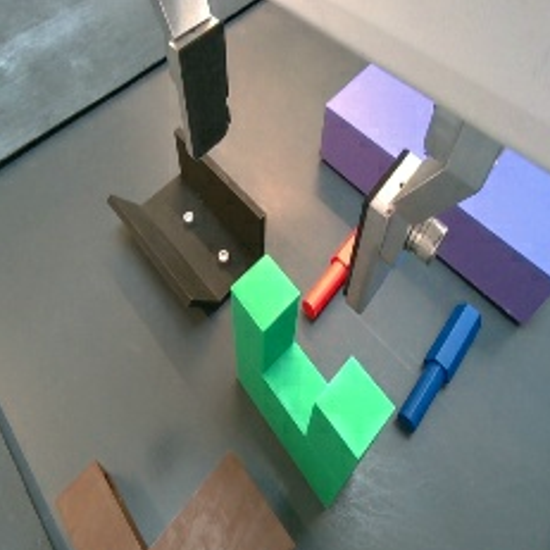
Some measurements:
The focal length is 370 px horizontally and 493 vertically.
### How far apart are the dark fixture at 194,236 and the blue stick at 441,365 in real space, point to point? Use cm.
Around 23.1 centimeters.

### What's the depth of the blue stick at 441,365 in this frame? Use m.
Around 0.294 meters.

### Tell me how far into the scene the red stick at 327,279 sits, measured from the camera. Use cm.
Around 32.7 centimeters.

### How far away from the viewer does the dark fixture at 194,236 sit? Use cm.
Around 35.5 centimeters.

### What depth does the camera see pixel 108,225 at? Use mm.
Around 365 millimeters.

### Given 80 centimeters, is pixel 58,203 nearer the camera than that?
Yes.

